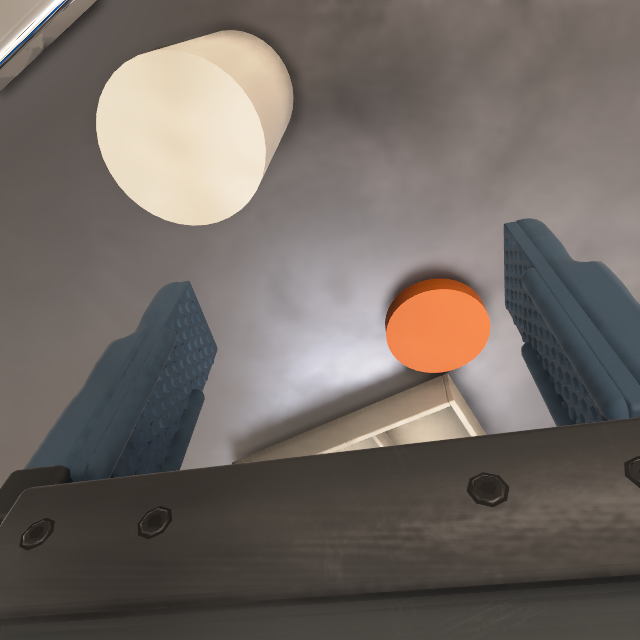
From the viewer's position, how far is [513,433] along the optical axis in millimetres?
64

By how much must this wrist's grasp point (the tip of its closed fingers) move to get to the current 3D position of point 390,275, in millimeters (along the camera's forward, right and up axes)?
(126, 32, 17)

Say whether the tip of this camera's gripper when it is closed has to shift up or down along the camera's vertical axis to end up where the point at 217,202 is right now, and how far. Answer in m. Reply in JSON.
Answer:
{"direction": "up", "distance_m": 0.031}

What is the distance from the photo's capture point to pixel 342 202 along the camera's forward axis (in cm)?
25.6

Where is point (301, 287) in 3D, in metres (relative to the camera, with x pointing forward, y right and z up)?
(0.286, -0.011, 0.019)

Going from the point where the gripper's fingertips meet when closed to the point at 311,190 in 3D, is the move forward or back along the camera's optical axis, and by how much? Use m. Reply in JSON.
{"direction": "forward", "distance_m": 0.100}

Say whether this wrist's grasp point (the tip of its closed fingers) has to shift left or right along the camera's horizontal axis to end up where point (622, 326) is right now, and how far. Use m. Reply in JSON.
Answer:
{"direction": "right", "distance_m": 0.048}

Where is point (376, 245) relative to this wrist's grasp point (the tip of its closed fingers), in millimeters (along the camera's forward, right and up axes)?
(116, 23, 32)

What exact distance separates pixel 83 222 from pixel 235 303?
0.095m

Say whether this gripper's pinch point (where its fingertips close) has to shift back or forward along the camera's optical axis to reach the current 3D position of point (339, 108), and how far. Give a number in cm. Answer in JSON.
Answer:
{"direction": "forward", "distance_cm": 7.7}

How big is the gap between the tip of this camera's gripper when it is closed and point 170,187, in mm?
69

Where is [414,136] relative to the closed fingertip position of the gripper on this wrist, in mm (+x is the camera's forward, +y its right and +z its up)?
(83, 37, 80)

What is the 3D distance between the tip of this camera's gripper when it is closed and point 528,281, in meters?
0.056

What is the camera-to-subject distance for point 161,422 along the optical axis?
4.76 inches

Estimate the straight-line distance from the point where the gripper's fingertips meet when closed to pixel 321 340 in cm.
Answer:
15.6

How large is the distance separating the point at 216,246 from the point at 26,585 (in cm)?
22.7

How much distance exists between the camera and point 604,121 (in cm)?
22.8

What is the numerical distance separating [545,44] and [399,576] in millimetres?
235

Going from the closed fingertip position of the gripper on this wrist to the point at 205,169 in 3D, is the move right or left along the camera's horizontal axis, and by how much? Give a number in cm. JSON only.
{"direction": "left", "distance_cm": 4.6}

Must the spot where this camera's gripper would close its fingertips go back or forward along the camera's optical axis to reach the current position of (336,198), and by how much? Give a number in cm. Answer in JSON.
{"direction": "forward", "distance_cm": 10.2}
